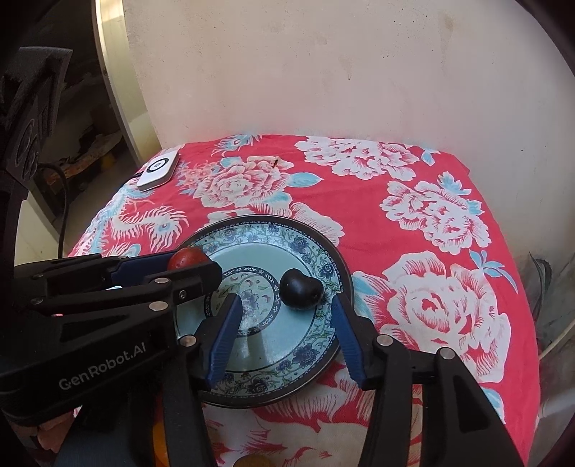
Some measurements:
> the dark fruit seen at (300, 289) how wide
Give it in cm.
2.8 cm, roughly.
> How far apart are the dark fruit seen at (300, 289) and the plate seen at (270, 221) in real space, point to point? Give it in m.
Roughly 0.076 m in a straight line.
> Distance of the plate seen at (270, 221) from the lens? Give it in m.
It's roughly 0.184 m from the lens.
